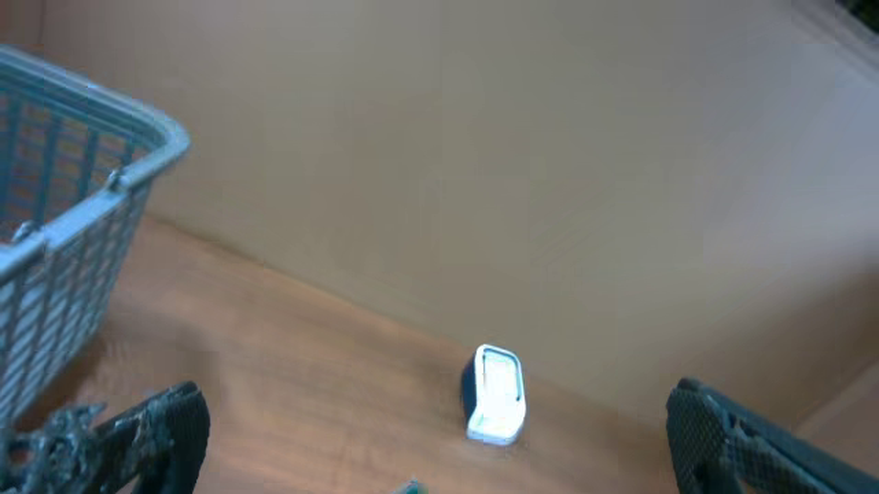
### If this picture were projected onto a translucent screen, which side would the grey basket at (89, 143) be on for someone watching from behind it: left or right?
right

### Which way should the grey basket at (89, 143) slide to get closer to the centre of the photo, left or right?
right

